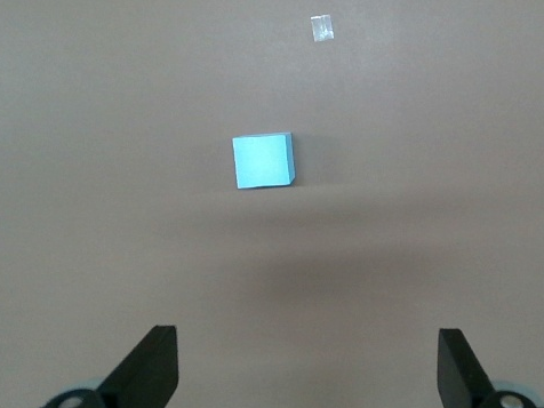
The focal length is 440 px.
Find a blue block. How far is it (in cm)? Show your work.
Position in the image: (263, 156)
Edge pixels: (235, 163), (293, 158)
Size in pixels = sqrt((293 - 235)^2 + (163 - 158)^2) = 58 px
Physical size: about 7.1 cm
Depth = focal length * physical size / size in pixels = 440 * 7.1 / 58 = 53.9 cm
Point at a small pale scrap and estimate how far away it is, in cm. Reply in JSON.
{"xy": [319, 22], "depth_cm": 56.1}
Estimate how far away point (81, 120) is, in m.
0.580
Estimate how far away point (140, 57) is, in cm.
56.8
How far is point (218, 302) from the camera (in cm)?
61.4
